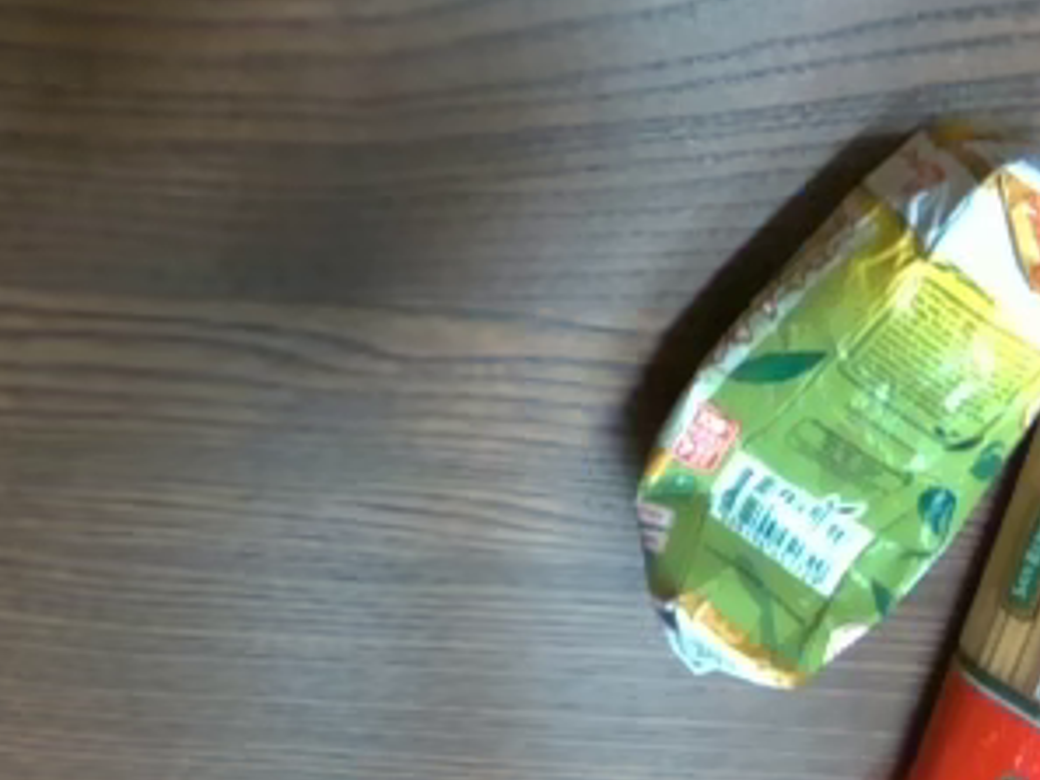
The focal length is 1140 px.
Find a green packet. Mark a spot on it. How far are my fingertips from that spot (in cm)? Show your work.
Where the fingertips would meet: pixel (464, 672), depth ≈ 9.5 cm
Green packet: pixel (870, 390), depth ≈ 24.5 cm
Forward = object depth − fingertip depth = 24.5 − 9.5 = 15.0 cm
Right of the fingertips ≈ 8.6 cm
Down from the fingertips ≈ -0.8 cm
Straight-line distance = √(forward² + right² + down²) = √(15.0² + 8.6² + (-0.8)²) = 17.3 cm
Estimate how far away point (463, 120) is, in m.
0.27
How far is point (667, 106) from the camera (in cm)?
26.9
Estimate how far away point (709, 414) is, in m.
0.26
